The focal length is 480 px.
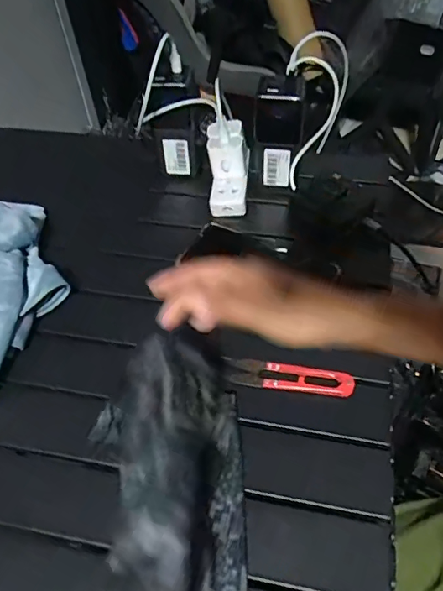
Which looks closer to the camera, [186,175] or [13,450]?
[13,450]

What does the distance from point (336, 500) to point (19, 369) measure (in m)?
0.314

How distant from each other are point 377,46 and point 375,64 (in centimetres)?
6.2

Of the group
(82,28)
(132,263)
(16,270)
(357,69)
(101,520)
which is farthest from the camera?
(357,69)

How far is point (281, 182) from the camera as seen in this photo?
57.8 cm

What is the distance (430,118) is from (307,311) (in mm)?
1293

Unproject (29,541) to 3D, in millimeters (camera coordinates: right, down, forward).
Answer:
(-145, 186, 365)

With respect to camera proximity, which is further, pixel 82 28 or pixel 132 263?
pixel 82 28

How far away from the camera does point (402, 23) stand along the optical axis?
0.992 metres

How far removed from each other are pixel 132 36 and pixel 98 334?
3.142ft

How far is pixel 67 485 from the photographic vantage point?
0.388 m

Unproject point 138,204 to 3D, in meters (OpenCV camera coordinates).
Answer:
(-0.104, -0.114, 0.600)

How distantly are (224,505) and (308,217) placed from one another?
1.067 feet

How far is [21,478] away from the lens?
393 millimetres

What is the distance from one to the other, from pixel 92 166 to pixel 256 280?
383 mm

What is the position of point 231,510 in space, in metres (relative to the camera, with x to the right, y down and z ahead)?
(0.008, 0.163, 0.362)

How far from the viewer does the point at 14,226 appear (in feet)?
1.689

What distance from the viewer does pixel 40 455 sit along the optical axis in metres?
0.404

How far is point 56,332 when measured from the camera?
0.490 meters

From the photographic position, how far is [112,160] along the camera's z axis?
2.055 feet

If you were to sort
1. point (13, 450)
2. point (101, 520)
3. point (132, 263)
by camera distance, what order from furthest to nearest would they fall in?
point (132, 263), point (13, 450), point (101, 520)

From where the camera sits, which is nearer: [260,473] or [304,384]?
[260,473]

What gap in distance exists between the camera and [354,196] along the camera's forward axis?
539mm
